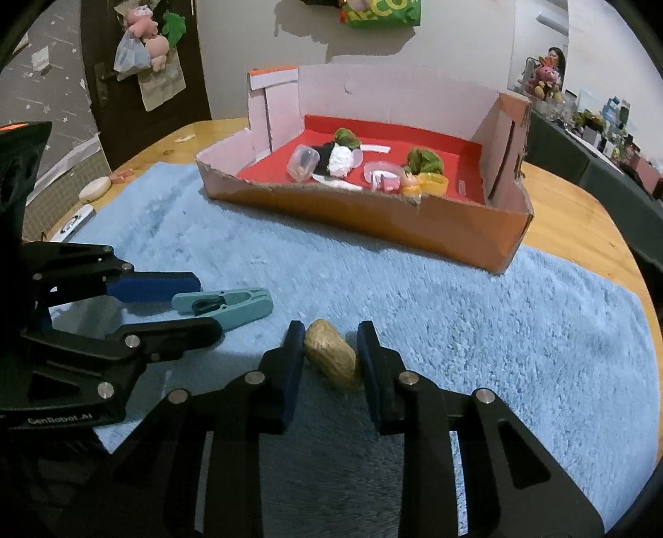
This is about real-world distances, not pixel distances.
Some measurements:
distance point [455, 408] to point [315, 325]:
2.7 inches
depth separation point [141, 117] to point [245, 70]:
7.4 inches
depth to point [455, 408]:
2.5 inches
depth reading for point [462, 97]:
8.9 inches
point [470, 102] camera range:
8.8 inches
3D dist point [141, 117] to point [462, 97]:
56.8 inches
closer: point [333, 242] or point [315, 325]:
point [315, 325]
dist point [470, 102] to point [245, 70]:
55.6 inches
